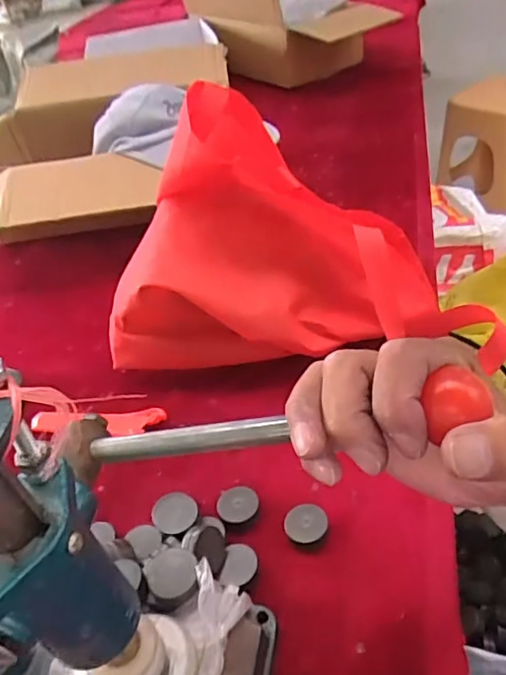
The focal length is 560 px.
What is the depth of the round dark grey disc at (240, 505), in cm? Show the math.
Endpoints: (216, 505), (259, 505)
Real span ≈ 3.5 cm
Span in pixels = 259 - 216 = 43 px
Distance from the camera = focal length * real span / span in pixels = 560 * 3.5 / 43 = 45.6 cm
